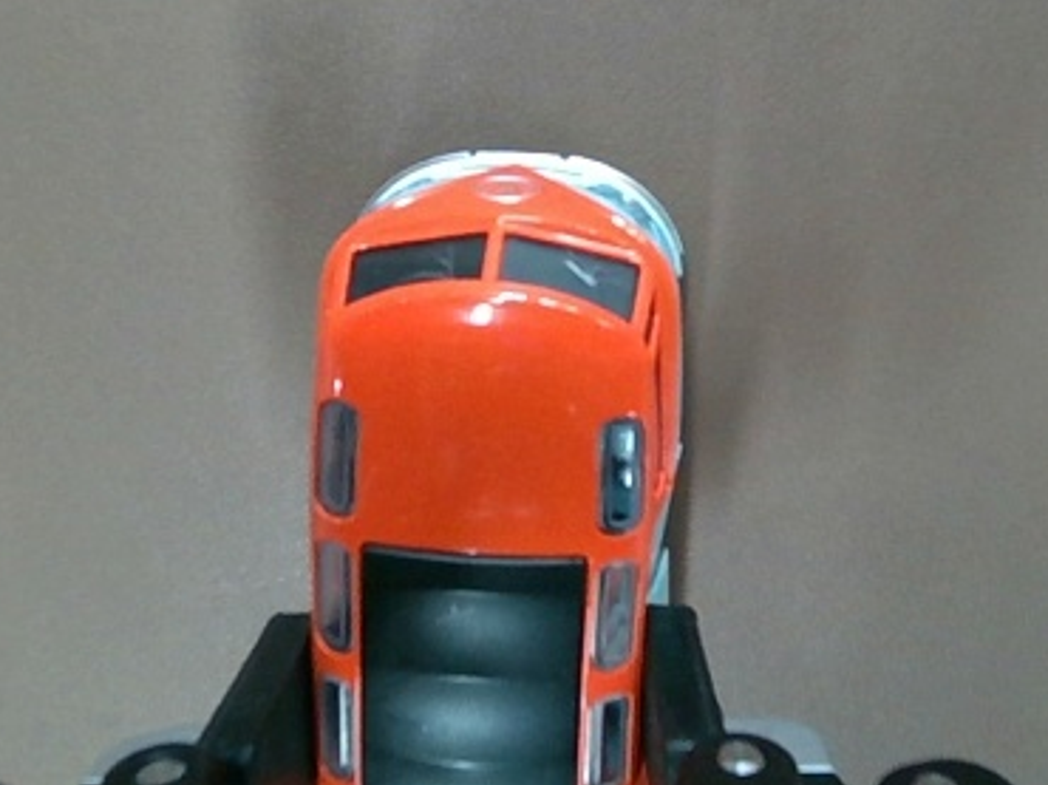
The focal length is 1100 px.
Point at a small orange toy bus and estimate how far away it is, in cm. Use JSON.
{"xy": [497, 437], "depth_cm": 13.0}
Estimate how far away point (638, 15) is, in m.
0.170
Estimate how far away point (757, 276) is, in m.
0.176
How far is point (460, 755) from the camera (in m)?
0.135
